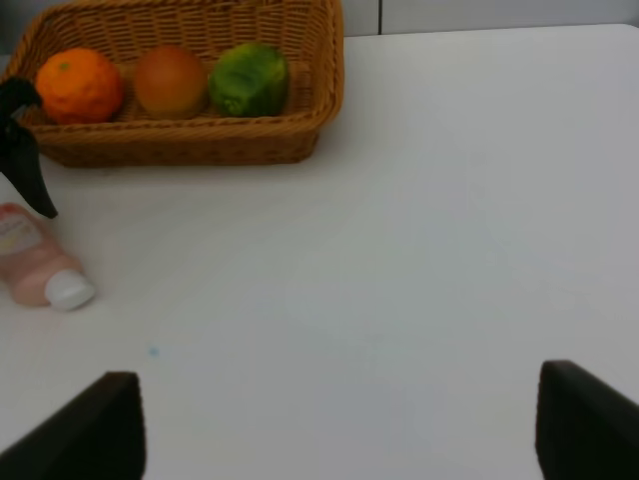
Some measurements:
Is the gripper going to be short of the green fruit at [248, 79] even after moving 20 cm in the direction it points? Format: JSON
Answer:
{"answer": true}
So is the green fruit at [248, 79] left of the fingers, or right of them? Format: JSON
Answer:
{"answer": "left"}
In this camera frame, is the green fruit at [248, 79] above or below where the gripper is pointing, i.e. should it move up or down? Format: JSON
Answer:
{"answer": "up"}
